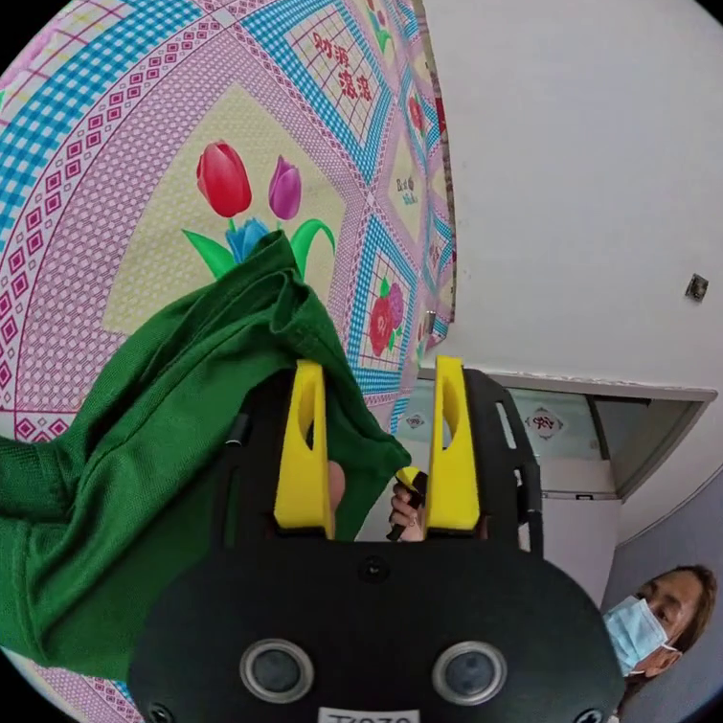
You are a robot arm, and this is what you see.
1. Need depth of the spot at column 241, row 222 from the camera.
15 cm
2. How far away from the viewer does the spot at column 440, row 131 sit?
55 cm
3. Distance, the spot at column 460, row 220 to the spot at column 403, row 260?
45 cm
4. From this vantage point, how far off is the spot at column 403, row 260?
43 cm
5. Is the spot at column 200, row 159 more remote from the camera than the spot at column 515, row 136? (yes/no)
no
